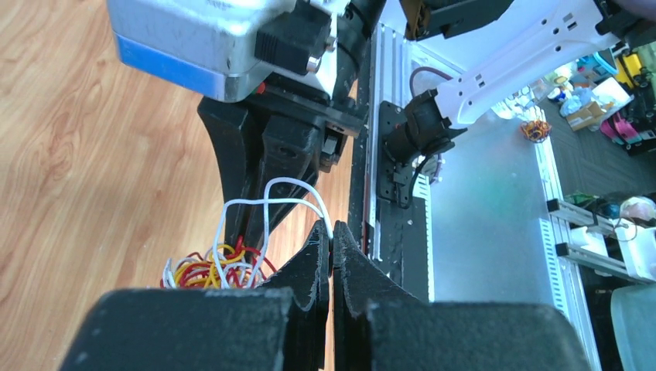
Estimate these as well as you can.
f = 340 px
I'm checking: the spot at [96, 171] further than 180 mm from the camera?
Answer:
yep
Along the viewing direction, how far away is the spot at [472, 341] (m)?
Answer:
approx. 0.032 m
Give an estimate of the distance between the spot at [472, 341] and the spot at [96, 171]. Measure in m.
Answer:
approx. 0.441 m
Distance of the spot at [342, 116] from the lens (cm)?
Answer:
approx. 15.1 cm
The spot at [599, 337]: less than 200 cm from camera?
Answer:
yep
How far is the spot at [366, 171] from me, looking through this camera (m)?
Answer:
approx. 0.570 m
